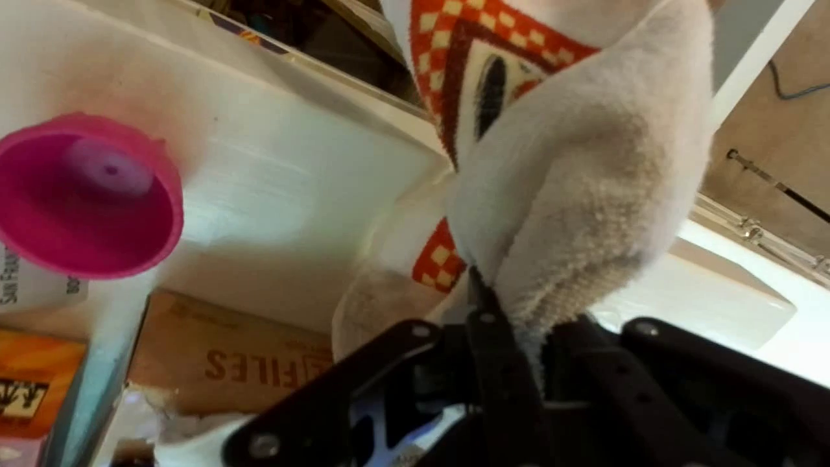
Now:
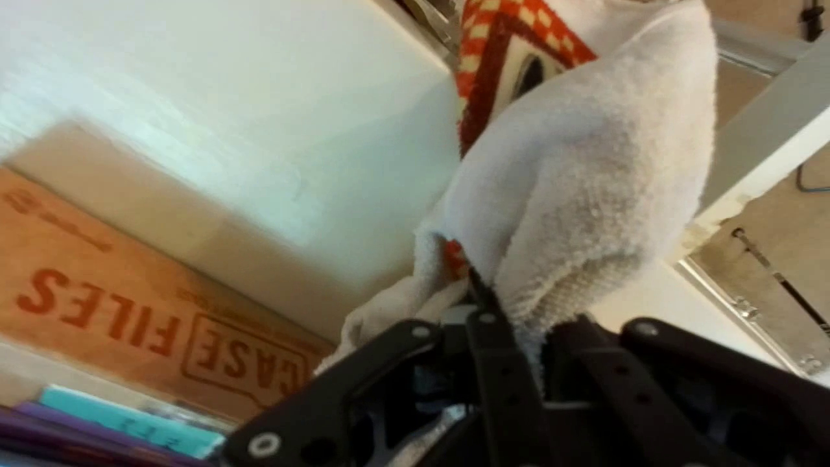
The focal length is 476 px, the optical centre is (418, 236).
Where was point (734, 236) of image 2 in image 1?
[729, 158]
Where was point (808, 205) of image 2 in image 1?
[794, 111]
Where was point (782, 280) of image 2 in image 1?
[785, 189]
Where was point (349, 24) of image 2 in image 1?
[362, 153]
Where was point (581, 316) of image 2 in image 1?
on the gripper
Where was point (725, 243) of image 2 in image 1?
[723, 167]
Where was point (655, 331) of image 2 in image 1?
on the gripper
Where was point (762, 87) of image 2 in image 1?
hidden
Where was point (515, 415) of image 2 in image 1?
on the gripper
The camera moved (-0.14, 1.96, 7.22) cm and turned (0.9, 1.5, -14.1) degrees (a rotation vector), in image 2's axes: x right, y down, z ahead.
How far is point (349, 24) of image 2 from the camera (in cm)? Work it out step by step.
Same point in image 1: (362, 153)
Lens distortion: small
With the camera's turn undone = (362, 153) rotated by (-0.9, -1.5, 14.1) degrees = (371, 148)
Disparity in y = 148 - 24 = 124 px
Pixels from centre = 148 - 236 = -88 px
Depth = (focal length * move down - pixels from centre * move ahead) / disparity = (476 * 1.96 - (-88) * 7.22) / 124 = (932.96 - (-635.36)) / 124 = 1568.32 / 124 = 12.6 cm
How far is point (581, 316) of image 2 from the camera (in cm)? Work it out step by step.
Same point in image 1: it moves with the camera, so can't triangulate
Depth: about 12.8 cm
